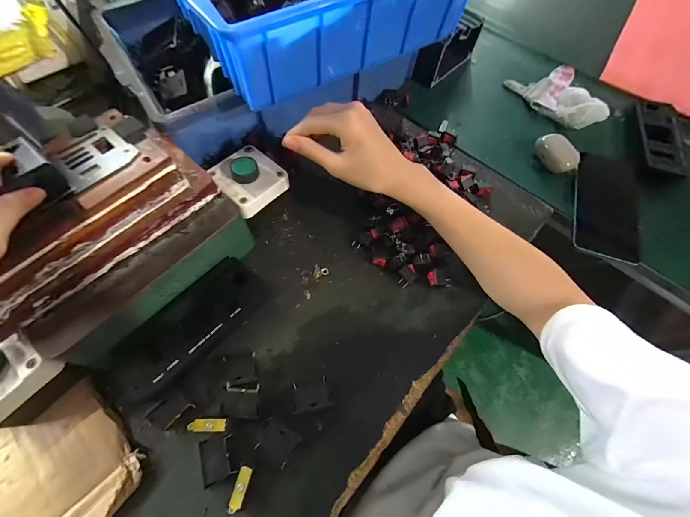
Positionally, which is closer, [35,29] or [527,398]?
[35,29]

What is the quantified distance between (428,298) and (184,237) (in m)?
0.26

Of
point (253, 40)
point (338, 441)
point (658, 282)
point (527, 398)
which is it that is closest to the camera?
point (253, 40)

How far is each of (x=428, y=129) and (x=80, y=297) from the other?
0.44 meters

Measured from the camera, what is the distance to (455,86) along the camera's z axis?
1.579 feet

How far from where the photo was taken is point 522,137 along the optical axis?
0.43 meters

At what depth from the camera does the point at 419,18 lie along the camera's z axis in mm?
322

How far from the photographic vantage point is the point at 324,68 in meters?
0.31

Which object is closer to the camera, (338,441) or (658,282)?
(338,441)

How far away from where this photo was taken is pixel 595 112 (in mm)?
431

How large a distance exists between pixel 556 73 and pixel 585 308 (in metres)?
0.41

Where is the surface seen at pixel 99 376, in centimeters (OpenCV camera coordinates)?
(-22.8, 11.0, 28.1)

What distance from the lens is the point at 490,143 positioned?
1.451 feet

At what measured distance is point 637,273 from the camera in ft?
1.24

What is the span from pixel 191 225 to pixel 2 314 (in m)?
0.15

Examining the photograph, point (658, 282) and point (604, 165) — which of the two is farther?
point (604, 165)

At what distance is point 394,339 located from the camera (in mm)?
318

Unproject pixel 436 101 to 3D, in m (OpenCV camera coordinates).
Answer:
(0.140, -0.242, 0.464)

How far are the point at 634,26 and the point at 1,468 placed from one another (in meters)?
1.28

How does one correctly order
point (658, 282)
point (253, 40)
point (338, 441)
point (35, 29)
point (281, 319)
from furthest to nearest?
point (658, 282) → point (281, 319) → point (338, 441) → point (253, 40) → point (35, 29)

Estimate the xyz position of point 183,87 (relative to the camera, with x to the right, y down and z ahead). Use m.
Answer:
(-0.194, -0.205, 0.363)

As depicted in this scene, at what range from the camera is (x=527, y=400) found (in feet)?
2.97

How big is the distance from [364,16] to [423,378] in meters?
0.35
